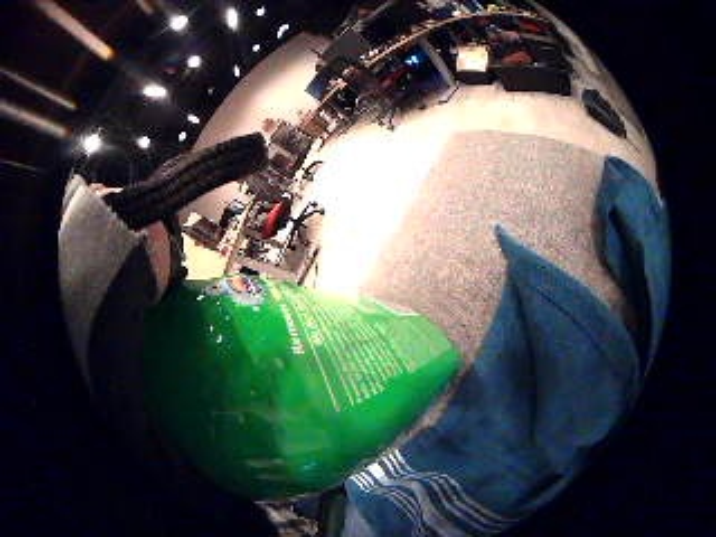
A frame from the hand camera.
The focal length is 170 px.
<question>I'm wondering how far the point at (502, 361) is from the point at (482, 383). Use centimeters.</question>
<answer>2.2 centimetres</answer>
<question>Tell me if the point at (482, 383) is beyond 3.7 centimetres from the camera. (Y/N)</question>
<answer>Y</answer>
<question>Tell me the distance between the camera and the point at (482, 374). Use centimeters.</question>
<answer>8.8 centimetres</answer>
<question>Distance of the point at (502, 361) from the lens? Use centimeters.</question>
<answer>8.3 centimetres</answer>
